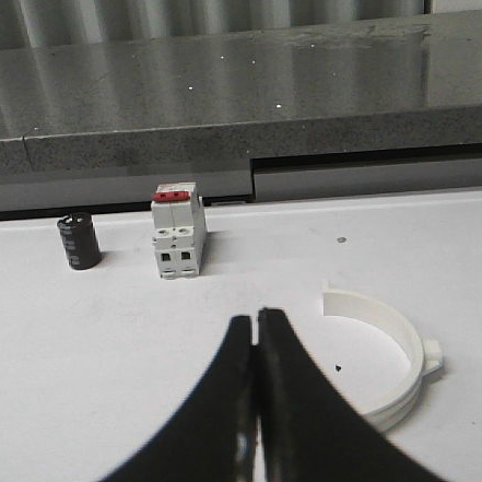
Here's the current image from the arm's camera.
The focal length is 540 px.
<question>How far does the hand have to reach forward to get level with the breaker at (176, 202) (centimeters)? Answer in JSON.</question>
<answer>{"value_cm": 33.5}</answer>
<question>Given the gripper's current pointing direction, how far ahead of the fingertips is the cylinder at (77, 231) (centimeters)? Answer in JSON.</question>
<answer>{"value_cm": 34.9}</answer>
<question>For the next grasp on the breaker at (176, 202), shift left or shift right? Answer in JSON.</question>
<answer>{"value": "left"}</answer>
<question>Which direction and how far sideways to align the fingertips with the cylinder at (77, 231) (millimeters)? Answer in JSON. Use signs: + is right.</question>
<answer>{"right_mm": -164}</answer>
